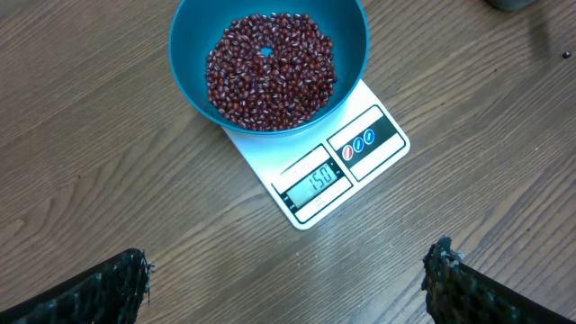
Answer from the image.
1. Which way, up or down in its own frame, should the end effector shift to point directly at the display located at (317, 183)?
Down
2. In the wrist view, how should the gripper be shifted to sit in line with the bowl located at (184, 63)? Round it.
Left 4 inches / up 1 inch
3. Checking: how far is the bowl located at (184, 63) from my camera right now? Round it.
10 inches
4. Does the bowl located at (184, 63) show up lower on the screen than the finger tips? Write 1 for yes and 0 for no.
0
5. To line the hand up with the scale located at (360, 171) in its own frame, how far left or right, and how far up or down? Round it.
Right 3 inches / down 3 inches
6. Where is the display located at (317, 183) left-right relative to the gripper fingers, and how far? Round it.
Right 1 inch
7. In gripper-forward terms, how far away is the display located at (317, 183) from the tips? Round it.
8 inches
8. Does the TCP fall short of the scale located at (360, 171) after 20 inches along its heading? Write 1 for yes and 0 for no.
0
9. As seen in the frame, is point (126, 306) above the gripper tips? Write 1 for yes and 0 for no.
0
